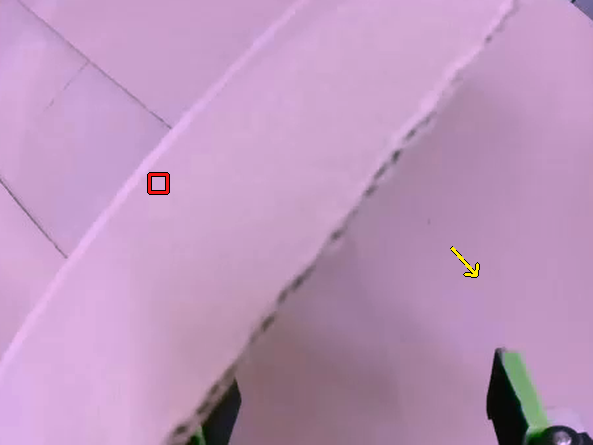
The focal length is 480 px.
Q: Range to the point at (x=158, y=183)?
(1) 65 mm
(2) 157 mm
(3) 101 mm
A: (2) 157 mm
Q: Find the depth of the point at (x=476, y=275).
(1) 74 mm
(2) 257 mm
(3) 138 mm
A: (2) 257 mm
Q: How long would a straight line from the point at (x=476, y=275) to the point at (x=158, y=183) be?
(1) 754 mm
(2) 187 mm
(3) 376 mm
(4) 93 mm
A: (2) 187 mm
